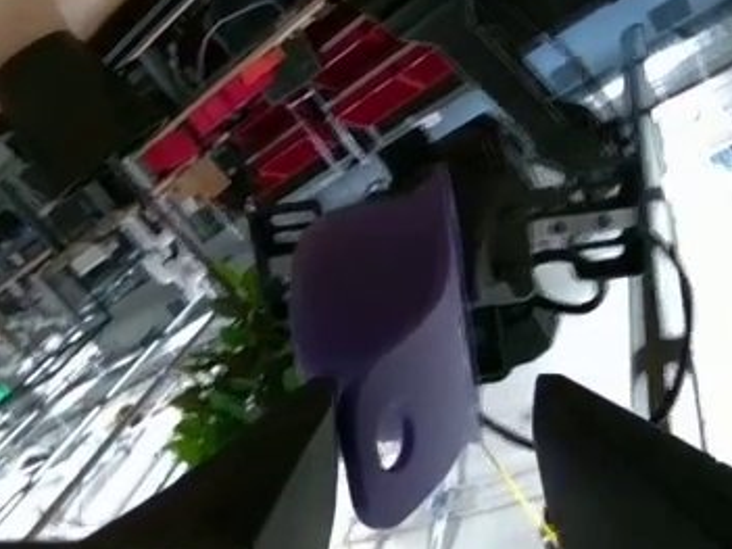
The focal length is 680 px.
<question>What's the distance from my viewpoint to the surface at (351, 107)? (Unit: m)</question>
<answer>4.187 m.</answer>
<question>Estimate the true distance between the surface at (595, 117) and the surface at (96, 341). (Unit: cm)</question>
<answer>I'd say 461.8 cm.</answer>
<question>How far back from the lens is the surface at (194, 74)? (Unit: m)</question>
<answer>3.482 m or so.</answer>
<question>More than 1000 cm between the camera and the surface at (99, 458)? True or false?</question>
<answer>False</answer>
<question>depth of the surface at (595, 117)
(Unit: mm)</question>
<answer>Estimated at 553 mm.</answer>
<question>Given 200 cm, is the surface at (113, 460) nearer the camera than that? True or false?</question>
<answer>False</answer>
